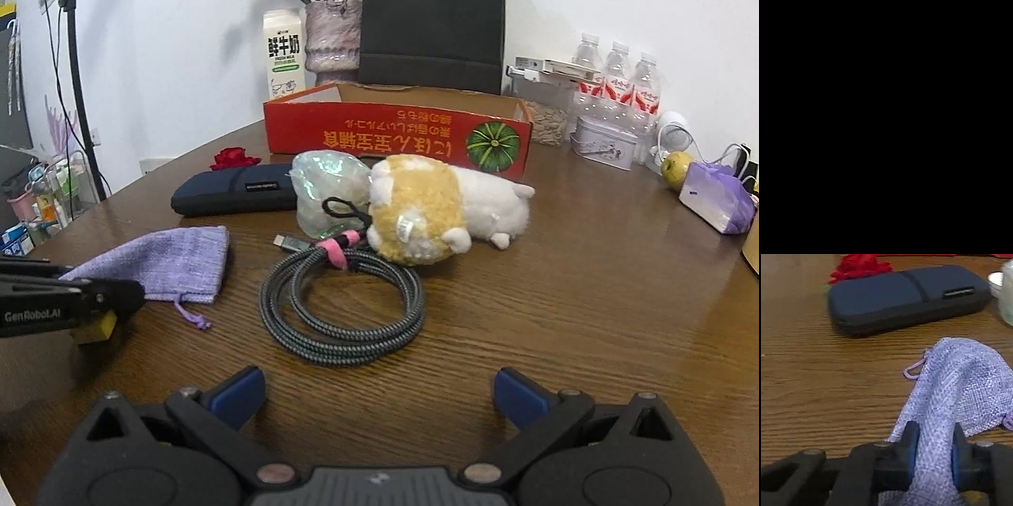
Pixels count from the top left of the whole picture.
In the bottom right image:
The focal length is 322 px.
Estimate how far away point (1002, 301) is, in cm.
26.9
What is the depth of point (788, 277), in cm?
34.2
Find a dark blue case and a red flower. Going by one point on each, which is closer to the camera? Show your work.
Dark blue case: pixel (908, 299), depth ≈ 25.0 cm
Red flower: pixel (859, 266), depth ≈ 28.5 cm
Depths: 25.0 < 28.5
Closer to the camera: dark blue case
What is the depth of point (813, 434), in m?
0.171
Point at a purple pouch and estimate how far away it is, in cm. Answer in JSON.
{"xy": [964, 385], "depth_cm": 17.4}
